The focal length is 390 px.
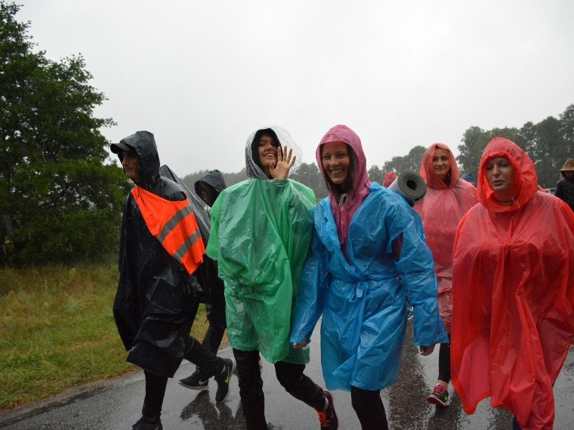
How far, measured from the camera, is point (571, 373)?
3.22m

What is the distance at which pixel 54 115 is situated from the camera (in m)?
9.64

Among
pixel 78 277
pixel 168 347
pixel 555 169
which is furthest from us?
pixel 555 169

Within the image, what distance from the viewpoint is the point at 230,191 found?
2.42m

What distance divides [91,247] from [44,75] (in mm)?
4165

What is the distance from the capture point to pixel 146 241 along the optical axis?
8.93ft

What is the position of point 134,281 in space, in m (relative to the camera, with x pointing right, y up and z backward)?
(-1.07, -0.47, -2.79)

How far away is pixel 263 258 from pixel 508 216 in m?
1.37

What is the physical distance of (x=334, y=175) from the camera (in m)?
2.28

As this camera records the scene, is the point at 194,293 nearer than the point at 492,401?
No

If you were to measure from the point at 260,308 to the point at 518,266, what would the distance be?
140cm

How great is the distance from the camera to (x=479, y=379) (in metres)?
2.09

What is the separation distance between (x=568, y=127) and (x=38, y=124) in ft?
184

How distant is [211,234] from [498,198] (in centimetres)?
173

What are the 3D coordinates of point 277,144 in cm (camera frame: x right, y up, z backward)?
(-6, 48, -266)

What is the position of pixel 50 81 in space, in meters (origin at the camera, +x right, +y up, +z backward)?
(-5.47, 3.11, -9.26)

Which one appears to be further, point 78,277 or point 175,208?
point 78,277

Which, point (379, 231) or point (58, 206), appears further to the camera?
point (58, 206)

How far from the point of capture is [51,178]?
29.4ft

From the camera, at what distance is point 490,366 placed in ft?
6.82

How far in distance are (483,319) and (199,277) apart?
1889 mm

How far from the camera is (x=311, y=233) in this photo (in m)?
2.38

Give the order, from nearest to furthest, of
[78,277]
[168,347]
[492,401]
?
[492,401], [168,347], [78,277]
